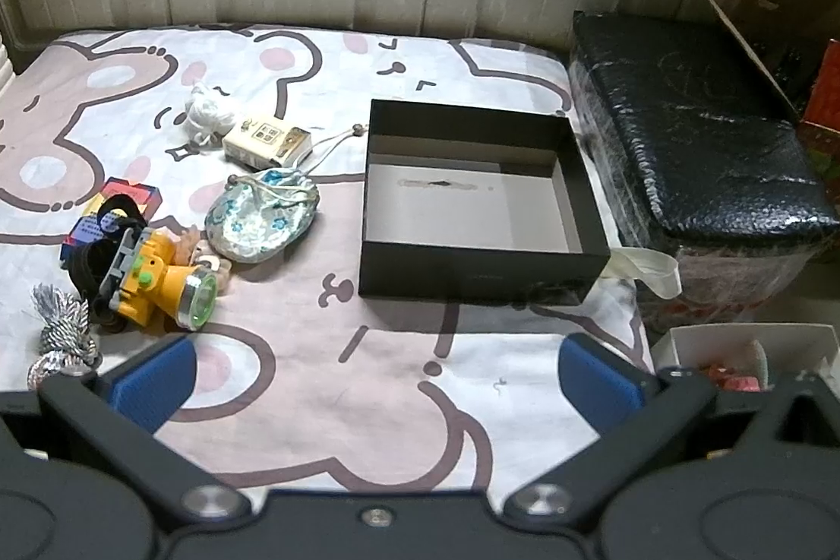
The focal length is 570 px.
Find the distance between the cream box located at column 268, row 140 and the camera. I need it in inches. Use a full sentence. The cream box located at column 268, row 140 lies at roughly 19.2 inches from the camera.
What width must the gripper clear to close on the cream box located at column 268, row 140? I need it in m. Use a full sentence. Measured across, the cream box located at column 268, row 140 comes to 0.080 metres.
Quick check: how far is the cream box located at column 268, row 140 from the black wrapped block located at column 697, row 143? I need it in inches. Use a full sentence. The estimated distance from the black wrapped block located at column 697, row 143 to the cream box located at column 268, row 140 is 15.4 inches.
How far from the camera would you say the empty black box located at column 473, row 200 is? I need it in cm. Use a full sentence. The camera is separated from the empty black box located at column 473, row 200 by 48.9 centimetres.
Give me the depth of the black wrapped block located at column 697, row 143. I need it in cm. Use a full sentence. In this image, the depth of the black wrapped block located at column 697, row 143 is roughly 46.5 centimetres.
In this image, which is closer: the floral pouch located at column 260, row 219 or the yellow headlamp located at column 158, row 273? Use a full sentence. When the floral pouch located at column 260, row 219 and the yellow headlamp located at column 158, row 273 are compared by distance to the camera, the closer is the yellow headlamp.
